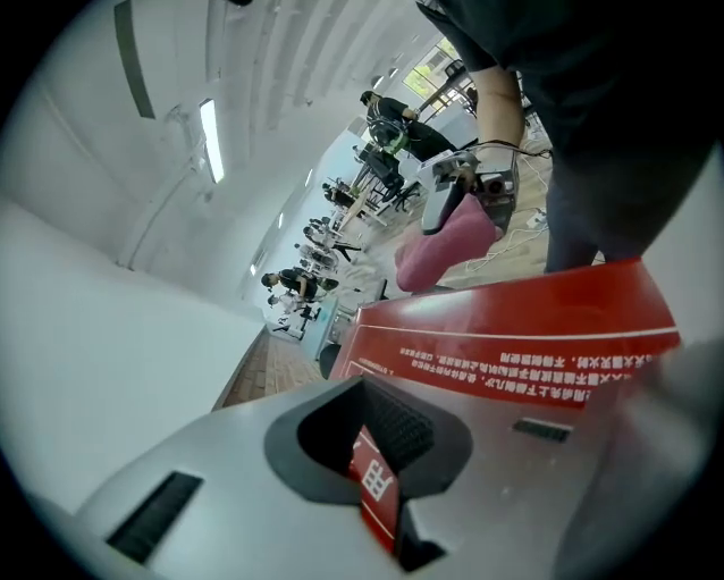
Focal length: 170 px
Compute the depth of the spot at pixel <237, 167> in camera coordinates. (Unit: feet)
The camera is 7.2 ft from the spot at pixel <237, 167>.
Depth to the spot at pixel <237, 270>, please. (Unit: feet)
8.8 ft from the camera.
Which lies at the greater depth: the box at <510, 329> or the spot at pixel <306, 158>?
I'd go with the spot at pixel <306, 158>.
